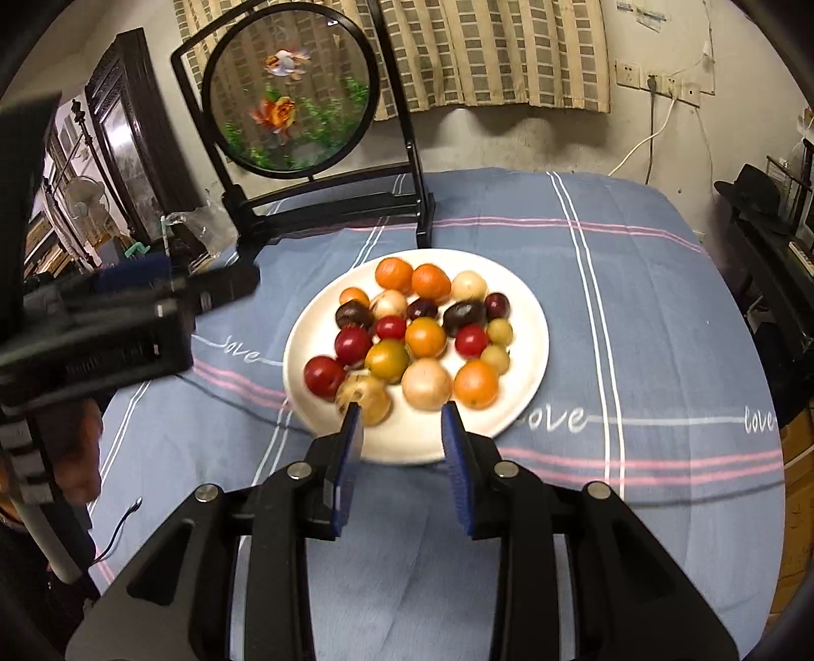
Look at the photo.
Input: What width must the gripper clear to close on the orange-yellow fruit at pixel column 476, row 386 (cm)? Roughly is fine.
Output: 4 centimeters
